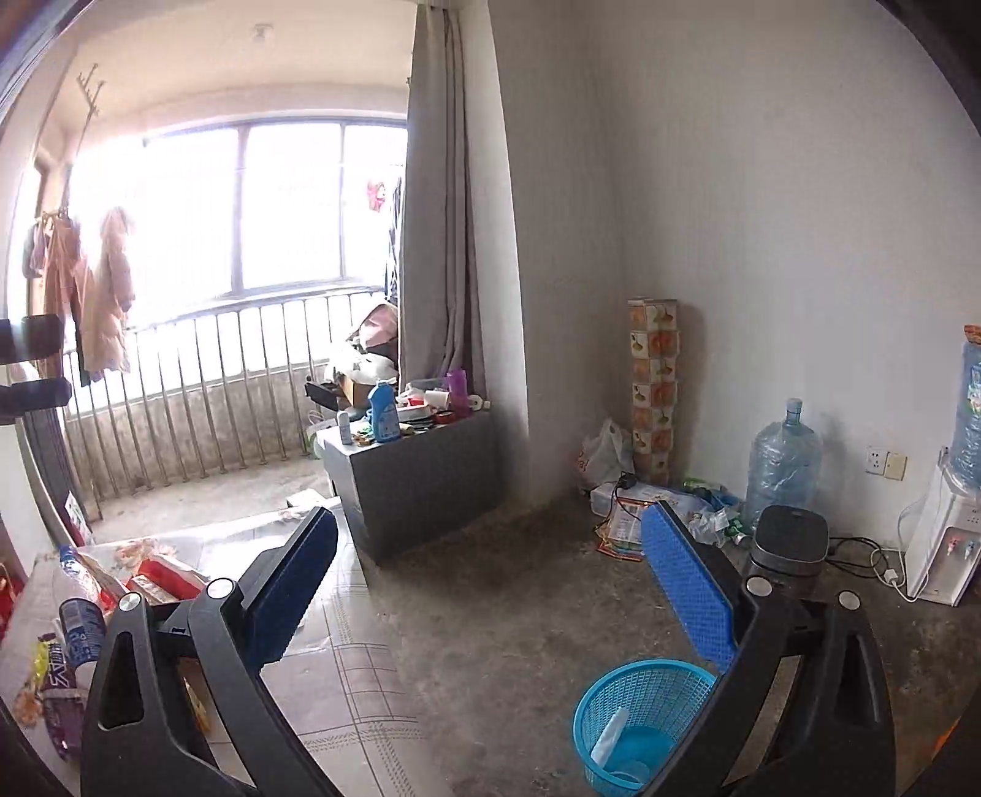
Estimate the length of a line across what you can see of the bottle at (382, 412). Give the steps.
Physical span ≈ 19.4 cm
Endpoints: (378, 382), (387, 441)
Apparent span = √((387 − 378)² + (441 − 382)²) = 60 px
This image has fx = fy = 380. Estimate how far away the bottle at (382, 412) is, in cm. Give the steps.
Depth = focal length × physical span / apparent span = 380 × 19.4 / 60 = 122.9 cm
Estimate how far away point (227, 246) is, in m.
1.96
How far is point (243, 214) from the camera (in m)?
1.97
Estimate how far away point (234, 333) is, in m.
1.98
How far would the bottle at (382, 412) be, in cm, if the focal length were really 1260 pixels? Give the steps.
Depth = focal length × physical span / apparent span = 1260 × 19.4 / 60 = 407.4 cm
